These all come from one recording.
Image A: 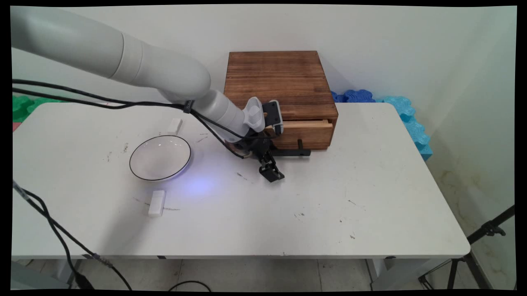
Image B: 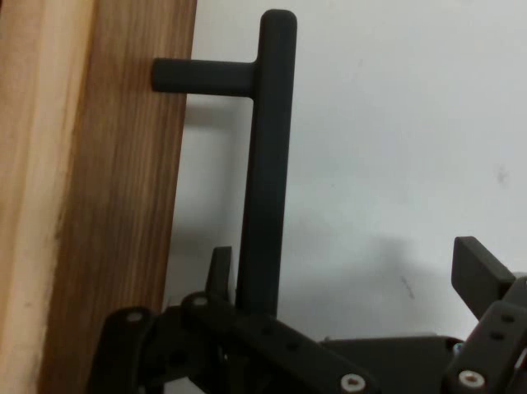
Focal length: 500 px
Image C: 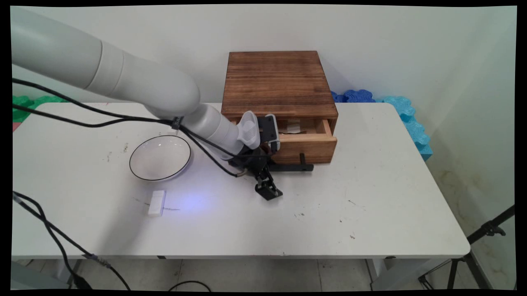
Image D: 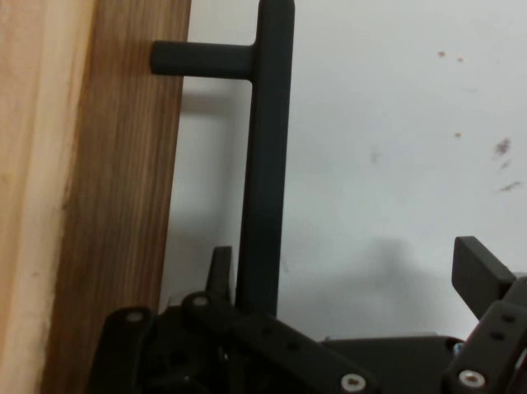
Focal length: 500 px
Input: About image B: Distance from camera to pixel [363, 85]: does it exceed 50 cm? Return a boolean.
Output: False
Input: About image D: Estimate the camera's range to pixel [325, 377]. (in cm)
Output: Estimated at 9.5 cm.
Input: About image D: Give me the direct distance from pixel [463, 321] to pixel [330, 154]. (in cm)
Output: I get 9.7 cm.
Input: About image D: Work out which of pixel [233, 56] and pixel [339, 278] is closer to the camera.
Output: Pixel [233, 56] is nearer.
